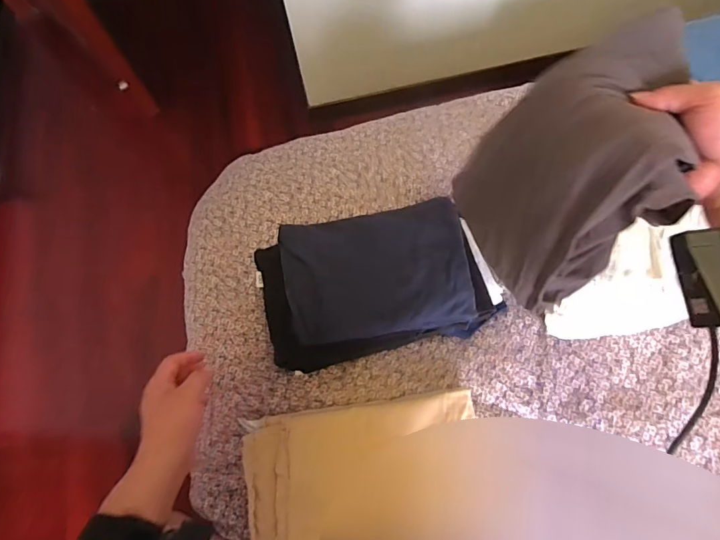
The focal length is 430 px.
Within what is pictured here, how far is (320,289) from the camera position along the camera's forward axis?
1.740ft

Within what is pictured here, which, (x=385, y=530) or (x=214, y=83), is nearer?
(x=385, y=530)

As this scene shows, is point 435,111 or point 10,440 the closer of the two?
point 435,111

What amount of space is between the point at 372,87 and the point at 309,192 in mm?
823

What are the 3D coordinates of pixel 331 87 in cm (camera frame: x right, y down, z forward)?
(-8.6, -55.9, 132.7)

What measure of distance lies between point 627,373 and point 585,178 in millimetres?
346

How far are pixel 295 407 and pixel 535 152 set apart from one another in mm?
421

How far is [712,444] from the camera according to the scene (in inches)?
20.24

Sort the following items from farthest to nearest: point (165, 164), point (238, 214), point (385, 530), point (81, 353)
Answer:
point (165, 164)
point (81, 353)
point (238, 214)
point (385, 530)

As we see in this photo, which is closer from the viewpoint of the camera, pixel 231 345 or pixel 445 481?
pixel 445 481

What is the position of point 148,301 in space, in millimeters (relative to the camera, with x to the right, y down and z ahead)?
(-555, 84, 1161)

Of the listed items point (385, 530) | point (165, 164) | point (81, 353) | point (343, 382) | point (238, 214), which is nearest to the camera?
point (385, 530)

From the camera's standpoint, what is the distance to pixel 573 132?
357 millimetres

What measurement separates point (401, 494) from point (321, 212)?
0.419 meters

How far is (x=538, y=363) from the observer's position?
573mm

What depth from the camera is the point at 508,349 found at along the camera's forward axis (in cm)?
58.7

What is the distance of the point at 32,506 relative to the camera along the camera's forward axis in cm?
105.4

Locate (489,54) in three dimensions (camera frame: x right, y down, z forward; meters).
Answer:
(0.422, -0.703, 1.395)

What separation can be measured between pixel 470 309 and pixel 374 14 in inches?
42.01

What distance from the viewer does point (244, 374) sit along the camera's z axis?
1.944 feet

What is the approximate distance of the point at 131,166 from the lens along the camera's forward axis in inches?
51.65

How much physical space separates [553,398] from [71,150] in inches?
60.89

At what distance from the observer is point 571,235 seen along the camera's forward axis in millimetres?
369
